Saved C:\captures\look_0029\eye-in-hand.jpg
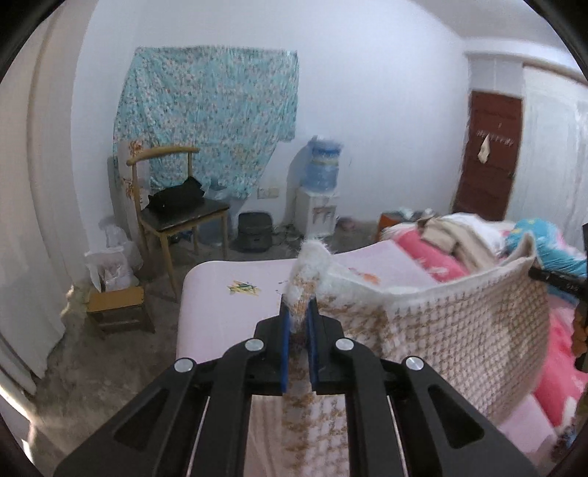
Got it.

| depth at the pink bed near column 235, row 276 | 0.49 metres |
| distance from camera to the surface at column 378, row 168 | 1.84 metres |
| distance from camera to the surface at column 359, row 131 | 1.63 metres |
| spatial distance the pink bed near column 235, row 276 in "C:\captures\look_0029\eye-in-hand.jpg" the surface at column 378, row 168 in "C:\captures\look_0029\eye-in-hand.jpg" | 1.78 metres |
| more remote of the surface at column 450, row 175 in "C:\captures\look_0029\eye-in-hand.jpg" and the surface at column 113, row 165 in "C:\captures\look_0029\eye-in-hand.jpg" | the surface at column 450, row 175 in "C:\captures\look_0029\eye-in-hand.jpg" |
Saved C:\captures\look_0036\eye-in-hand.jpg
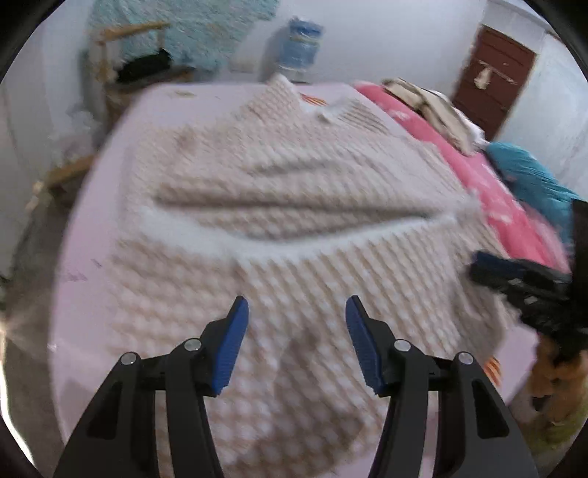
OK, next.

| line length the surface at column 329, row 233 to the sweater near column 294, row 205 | 0.03 metres |
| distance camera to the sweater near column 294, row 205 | 0.17 metres |
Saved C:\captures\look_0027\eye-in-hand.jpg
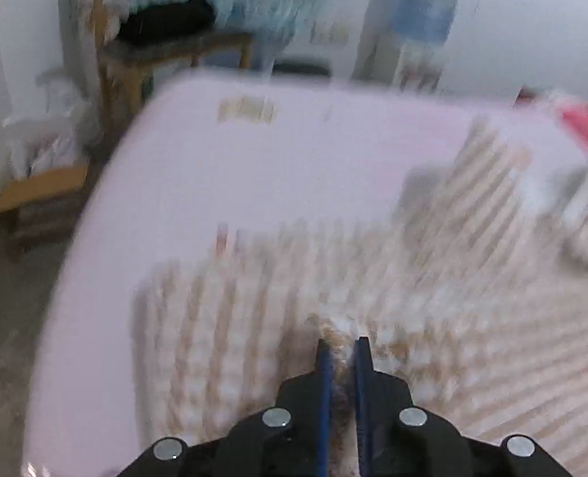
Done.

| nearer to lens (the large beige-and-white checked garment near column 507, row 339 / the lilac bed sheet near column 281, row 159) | the large beige-and-white checked garment |
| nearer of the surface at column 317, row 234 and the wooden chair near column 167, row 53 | the surface at column 317, row 234 |
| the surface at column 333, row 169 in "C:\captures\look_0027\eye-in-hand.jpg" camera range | 0.26 metres |
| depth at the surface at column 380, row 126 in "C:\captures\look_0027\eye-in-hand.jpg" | 0.32 metres |
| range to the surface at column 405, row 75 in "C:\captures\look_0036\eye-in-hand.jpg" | 1.51 metres |
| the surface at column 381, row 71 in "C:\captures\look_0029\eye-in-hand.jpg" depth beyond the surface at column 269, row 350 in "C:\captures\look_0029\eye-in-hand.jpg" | 1.33 metres |
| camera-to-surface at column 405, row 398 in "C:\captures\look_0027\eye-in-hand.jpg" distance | 0.08 metres |
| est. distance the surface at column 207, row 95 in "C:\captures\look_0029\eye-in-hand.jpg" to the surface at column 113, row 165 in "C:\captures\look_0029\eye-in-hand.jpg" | 0.81 metres |
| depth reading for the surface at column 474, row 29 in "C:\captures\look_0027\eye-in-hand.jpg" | 1.24 metres |
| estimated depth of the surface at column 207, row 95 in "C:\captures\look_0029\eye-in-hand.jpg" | 1.19 metres |
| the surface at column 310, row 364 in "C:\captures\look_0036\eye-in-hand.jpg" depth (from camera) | 0.12 metres |
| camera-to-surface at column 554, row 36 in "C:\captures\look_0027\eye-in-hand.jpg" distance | 1.23 metres |
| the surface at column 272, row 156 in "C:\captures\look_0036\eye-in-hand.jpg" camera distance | 0.19 metres |
